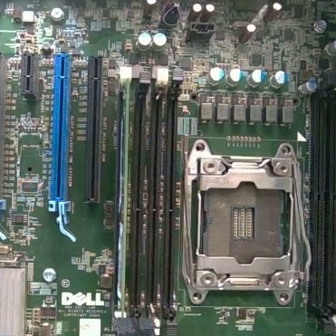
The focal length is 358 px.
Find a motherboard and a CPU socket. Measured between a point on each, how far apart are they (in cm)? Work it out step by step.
Motherboard: at (54, 274), depth ≈ 22.6 cm
CPU socket: at (244, 222), depth ≈ 22.9 cm
Gap across the image ≈ 12.6 cm
Depth gap = 22.9 - 22.6 = 0.3 cm
Total distance = √(gap across the image² + depth gap²) = √(12.6² + 0.3²) = 12.6 cm
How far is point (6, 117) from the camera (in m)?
0.228
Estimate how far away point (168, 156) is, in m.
0.227
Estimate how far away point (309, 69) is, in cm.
23.4
